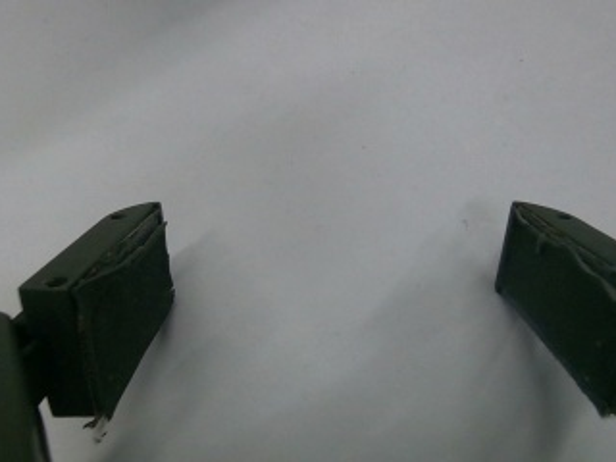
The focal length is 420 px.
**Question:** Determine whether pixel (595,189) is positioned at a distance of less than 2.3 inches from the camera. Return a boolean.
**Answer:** false

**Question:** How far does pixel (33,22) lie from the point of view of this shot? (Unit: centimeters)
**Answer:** 14.6

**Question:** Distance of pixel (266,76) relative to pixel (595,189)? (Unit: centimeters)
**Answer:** 10.2

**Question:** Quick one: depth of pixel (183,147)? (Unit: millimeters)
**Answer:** 122

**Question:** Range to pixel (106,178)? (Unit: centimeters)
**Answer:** 11.7

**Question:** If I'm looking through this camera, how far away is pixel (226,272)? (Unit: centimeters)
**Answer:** 10.5

